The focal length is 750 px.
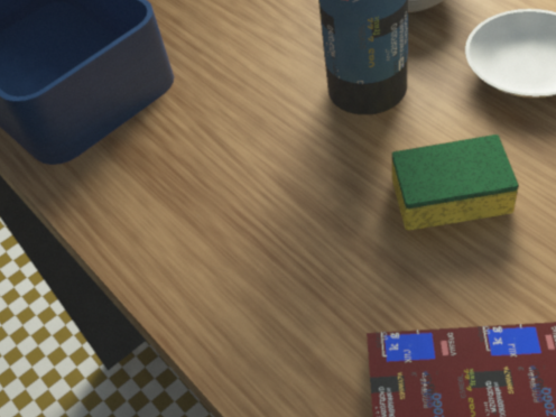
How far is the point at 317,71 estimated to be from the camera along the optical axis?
2.426 feet

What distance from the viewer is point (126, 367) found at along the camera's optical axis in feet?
4.755

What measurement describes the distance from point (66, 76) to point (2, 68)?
186 millimetres

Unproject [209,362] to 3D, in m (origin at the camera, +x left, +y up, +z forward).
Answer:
(0.051, -0.115, 0.560)

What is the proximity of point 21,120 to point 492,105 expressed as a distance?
1.384 ft

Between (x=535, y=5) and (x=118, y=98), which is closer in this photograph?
(x=118, y=98)

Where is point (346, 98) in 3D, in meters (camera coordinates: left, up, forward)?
(-0.063, 0.101, 0.685)

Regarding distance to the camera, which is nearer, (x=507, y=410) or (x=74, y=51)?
(x=507, y=410)

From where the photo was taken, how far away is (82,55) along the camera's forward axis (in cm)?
79.7

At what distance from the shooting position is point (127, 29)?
0.777 metres

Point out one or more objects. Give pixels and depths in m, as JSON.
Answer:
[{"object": "sponge", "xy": [453, 182], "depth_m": 0.589}, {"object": "bin", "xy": [40, 37], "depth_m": 0.825}, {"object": "bowl", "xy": [533, 53], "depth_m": 0.710}]

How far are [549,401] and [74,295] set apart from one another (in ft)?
3.048

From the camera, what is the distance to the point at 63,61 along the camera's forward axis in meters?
0.795

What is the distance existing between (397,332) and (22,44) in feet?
1.754

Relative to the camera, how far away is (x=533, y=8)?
0.756 metres

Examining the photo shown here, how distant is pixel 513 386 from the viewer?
50.0 centimetres

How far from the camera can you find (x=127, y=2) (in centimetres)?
73.2
